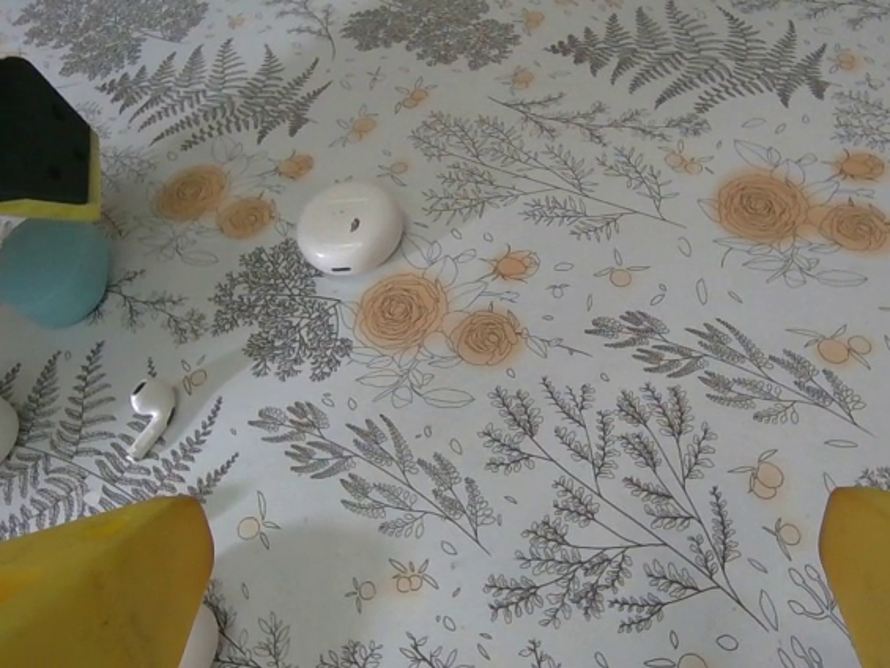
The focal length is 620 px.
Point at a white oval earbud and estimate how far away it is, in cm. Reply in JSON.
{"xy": [352, 222], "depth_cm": 27.8}
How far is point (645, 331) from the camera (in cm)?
25.7
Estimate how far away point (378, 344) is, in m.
0.265
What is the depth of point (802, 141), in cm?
30.8
